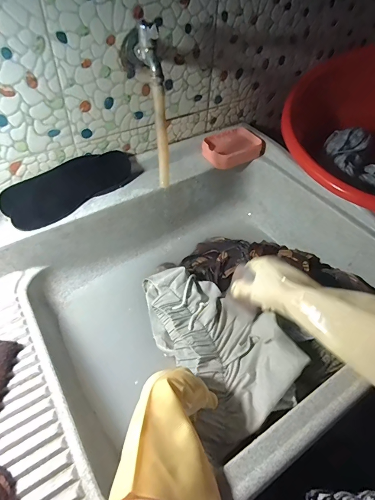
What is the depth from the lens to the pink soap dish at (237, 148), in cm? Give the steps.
Edge pixels: (204, 157), (261, 139)
Actual size parallel to the image plane ≈ 13.6 cm
Size in pixels = sqrt((261 - 204)^2 + (157 - 139)^2) = 60 px
Focal length ≈ 320 px
Depth = focal length * actual size / size in pixels = 320 * 13.6 / 60 = 72.5 cm
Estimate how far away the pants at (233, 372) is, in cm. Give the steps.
Edge pixels: (157, 272), (239, 445)
Actual size parallel to the image plane ≈ 33.2 cm
Size in pixels = sqrt((239 - 157)^2 + (445 - 272)^2) = 191 px
Depth = focal length * actual size / size in pixels = 320 * 33.2 / 191 = 55.6 cm
